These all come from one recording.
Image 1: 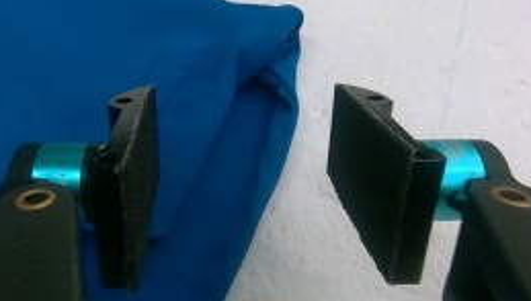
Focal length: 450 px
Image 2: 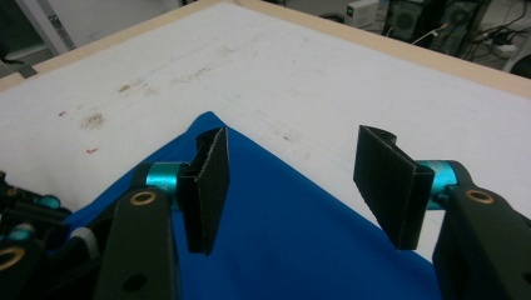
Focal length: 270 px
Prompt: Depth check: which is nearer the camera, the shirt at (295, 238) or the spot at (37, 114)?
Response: shirt at (295, 238)

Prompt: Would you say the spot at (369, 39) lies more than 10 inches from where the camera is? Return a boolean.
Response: true

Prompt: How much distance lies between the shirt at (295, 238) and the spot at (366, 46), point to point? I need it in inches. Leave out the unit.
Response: 12.3

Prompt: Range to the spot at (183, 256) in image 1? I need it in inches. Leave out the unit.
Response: 5.2

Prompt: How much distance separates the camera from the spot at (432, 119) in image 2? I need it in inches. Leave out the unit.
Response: 11.0

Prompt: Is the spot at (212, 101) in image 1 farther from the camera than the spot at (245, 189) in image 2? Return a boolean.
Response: false

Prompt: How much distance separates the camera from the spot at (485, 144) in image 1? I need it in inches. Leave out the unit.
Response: 3.6

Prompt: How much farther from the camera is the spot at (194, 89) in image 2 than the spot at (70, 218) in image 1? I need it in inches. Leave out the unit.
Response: 11.4

